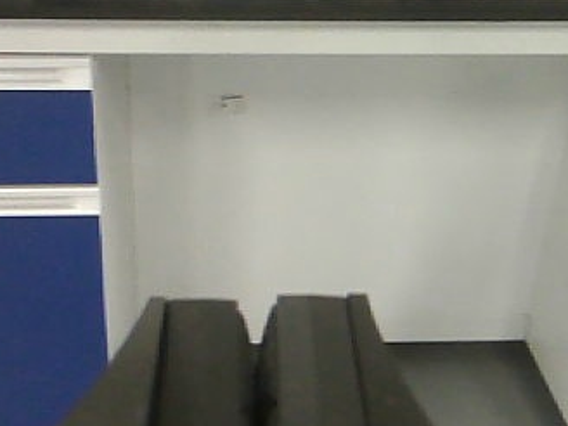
line length the spot at pixel (18, 59) to the spot at pixel (130, 33) (centimetres): 11.3
range the spot at pixel (68, 90) to the spot at pixel (286, 77) (centimetres): 45.3
depth to the spot at pixel (68, 90) (centimetres): 80.6
the spot at pixel (18, 59) distance to camera (centimetres): 78.6
distance camera to the spot at pixel (130, 33) (centimetres): 76.5
the spot at pixel (321, 258)–the spot at pixel (54, 103) distance (centimetres): 66.3
depth gap the spot at pixel (509, 167) vs the spot at pixel (54, 103) (centimetres): 50.6
